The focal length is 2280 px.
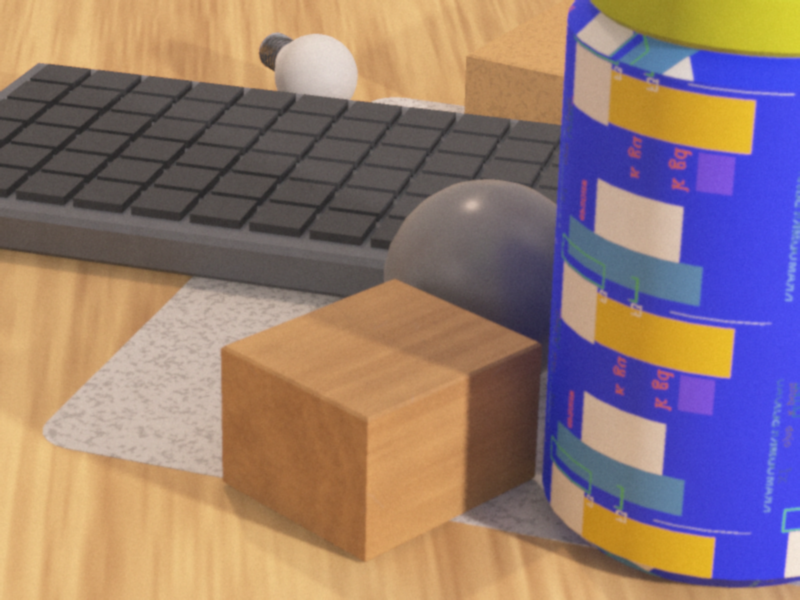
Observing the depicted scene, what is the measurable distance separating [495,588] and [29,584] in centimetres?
10.9

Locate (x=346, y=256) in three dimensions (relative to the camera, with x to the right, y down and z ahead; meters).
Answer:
(-0.016, -0.013, 0.669)

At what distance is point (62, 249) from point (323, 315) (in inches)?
5.79

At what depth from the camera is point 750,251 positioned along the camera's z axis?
1.615ft

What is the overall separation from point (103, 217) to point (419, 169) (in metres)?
0.106

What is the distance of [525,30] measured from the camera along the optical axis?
0.823m

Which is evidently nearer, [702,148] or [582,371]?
[702,148]

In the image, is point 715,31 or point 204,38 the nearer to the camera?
point 715,31

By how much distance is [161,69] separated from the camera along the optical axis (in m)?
0.855

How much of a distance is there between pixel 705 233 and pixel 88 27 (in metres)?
0.456

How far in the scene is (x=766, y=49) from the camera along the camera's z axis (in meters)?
0.476

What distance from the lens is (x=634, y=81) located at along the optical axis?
0.489 m

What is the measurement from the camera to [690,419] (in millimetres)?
512

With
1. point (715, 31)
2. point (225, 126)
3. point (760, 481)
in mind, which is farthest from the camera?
point (225, 126)

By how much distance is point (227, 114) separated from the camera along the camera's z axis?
0.765 m

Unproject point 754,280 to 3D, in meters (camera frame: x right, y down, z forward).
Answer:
(0.077, -0.004, 0.495)

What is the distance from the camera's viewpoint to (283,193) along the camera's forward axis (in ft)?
2.308

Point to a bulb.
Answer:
(310, 65)
